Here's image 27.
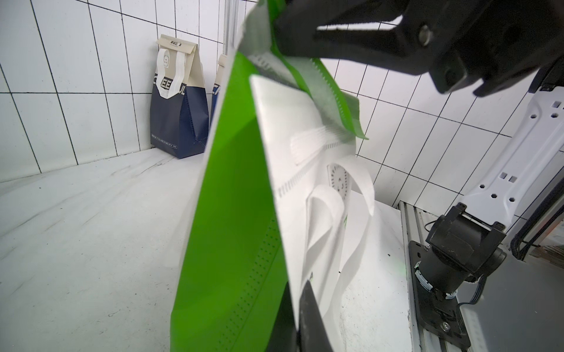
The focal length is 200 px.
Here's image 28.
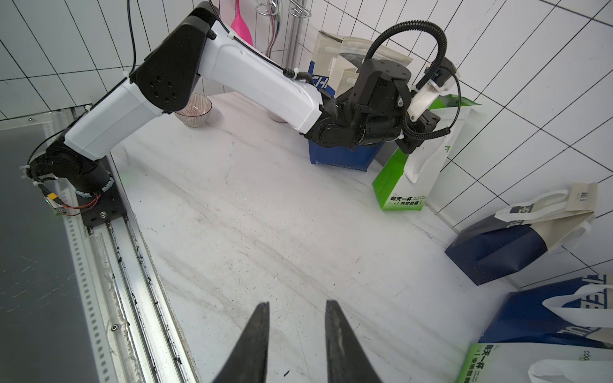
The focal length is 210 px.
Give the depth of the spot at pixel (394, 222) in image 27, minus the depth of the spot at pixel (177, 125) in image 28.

-13.2 cm.

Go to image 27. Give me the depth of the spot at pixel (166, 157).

About 53.0 cm.

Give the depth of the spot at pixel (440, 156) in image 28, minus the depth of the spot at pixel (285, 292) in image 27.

44.0 cm.

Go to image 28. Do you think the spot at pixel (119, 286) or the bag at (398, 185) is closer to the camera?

The spot at pixel (119, 286).

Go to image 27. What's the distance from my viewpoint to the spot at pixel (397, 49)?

About 9.0 cm.

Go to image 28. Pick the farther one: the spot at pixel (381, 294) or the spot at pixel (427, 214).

The spot at pixel (427, 214).

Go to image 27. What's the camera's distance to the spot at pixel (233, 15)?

About 66.4 cm.

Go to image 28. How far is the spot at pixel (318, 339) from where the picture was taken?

About 40.0 cm.

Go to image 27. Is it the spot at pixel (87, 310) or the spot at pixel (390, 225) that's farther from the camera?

The spot at pixel (390, 225).

